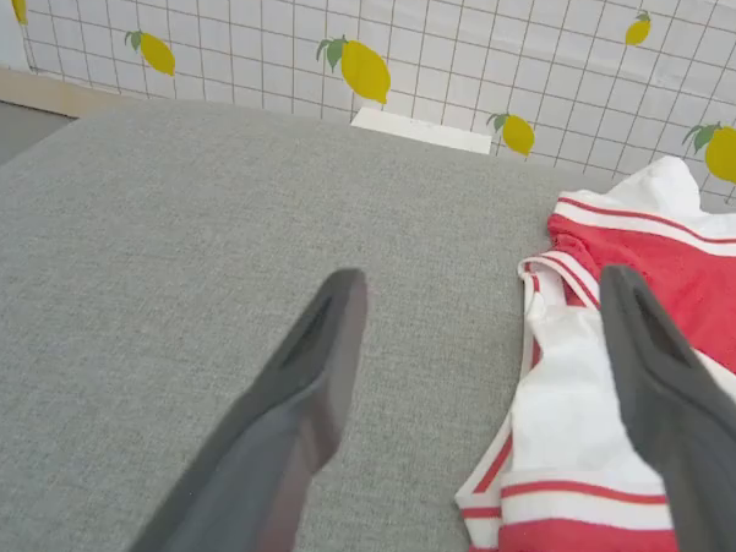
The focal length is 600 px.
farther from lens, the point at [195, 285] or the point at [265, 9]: The point at [265, 9].
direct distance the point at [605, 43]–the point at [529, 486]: 783 mm.
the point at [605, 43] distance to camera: 818 mm.
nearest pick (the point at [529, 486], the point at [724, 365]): The point at [529, 486].
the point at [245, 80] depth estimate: 1002 mm.
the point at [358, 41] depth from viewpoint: 911 mm.
